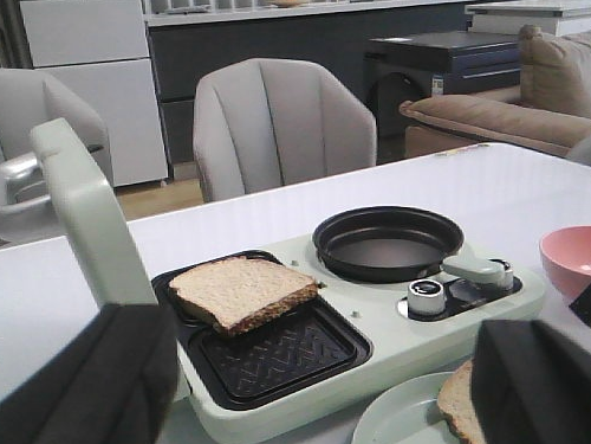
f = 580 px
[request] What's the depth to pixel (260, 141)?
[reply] 149.8 centimetres
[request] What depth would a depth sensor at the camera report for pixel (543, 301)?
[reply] 53.7 centimetres
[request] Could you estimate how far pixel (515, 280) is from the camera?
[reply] 56.0 centimetres
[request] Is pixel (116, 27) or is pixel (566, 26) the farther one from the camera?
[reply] pixel (116, 27)
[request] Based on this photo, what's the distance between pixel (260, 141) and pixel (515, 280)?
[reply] 102.1 centimetres
